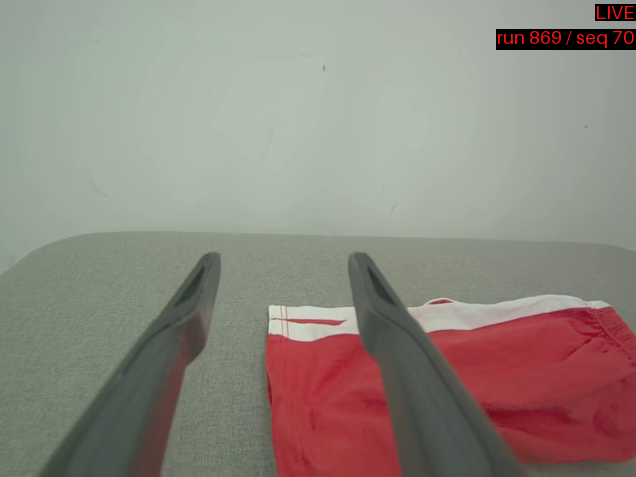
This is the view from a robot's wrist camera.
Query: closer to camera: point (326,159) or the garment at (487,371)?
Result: The garment at (487,371)
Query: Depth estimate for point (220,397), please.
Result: 226 mm
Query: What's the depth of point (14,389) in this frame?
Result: 206 mm
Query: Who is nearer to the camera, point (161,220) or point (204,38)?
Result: Point (204,38)
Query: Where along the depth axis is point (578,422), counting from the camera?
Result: 224 mm
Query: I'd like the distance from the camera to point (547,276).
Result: 454 mm
